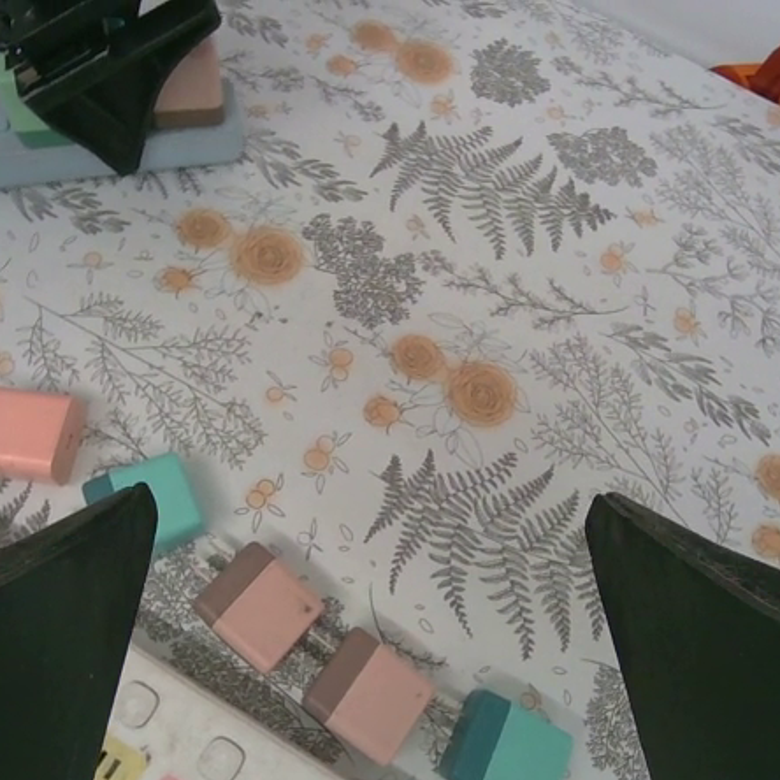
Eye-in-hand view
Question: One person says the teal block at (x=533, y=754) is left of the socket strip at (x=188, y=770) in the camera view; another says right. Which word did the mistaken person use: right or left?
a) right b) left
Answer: b)

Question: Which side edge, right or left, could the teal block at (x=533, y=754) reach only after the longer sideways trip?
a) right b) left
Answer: b)

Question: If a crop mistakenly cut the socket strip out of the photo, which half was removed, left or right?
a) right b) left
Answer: b)

